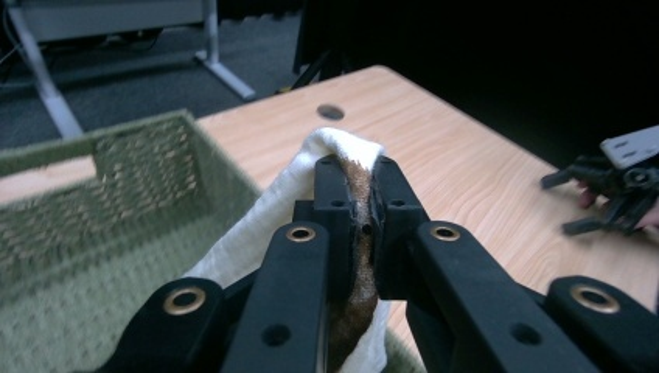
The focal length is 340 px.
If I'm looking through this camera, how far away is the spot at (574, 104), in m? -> 0.977 meters.
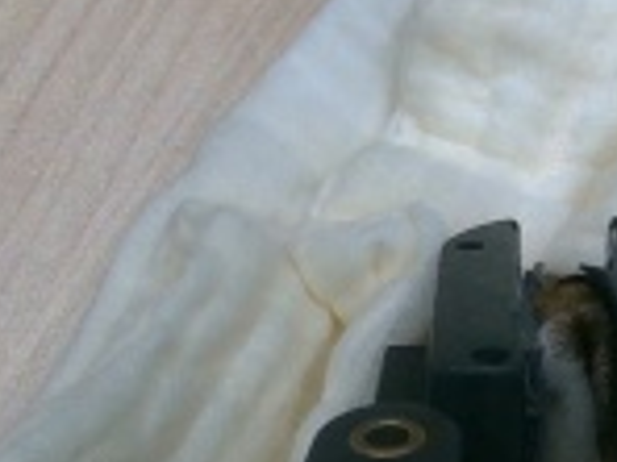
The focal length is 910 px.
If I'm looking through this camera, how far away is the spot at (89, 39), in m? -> 0.145 meters.
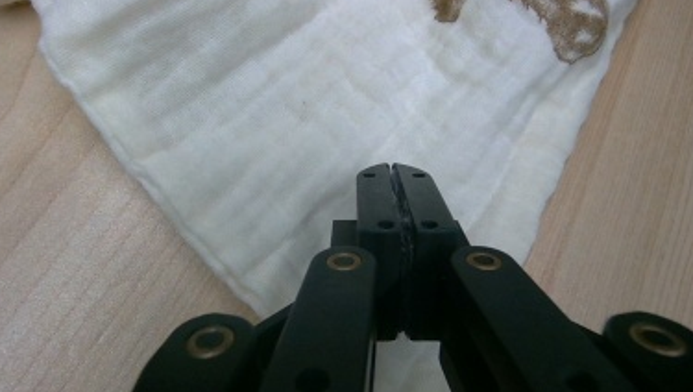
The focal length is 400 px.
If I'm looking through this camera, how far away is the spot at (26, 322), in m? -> 0.092 meters.
